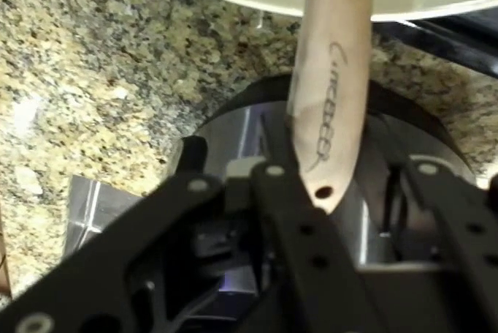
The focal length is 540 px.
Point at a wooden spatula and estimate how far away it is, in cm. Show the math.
Position in the image: (327, 103)
Edges: (302, 17), (369, 24)
Apparent size = √((369 − 302)² + (24 − 17)²) = 67 px
Real size ≈ 2.0 cm
Depth = focal length × real size ÷ apparent size = 540 × 2.0 ÷ 67 = 16.1 cm
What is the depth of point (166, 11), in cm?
38.8
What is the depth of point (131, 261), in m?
0.095
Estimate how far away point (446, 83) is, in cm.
38.1
